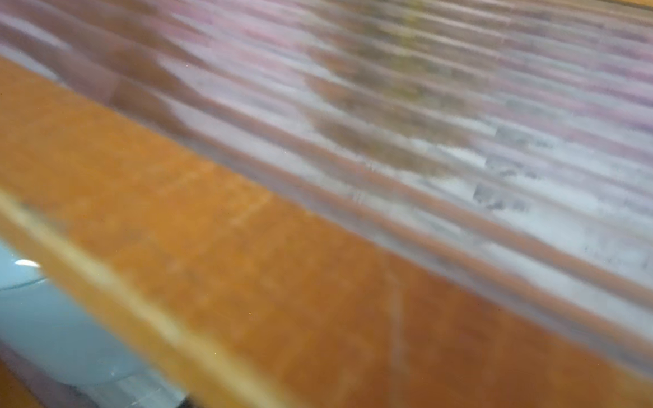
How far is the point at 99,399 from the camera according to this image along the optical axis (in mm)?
193

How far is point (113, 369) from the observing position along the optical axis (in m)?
0.178

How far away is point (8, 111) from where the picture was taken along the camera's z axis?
0.063m

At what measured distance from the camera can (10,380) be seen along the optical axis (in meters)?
0.191

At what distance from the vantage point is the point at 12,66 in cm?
7.3

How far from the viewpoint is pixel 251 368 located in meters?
0.036

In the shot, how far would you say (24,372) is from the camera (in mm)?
200
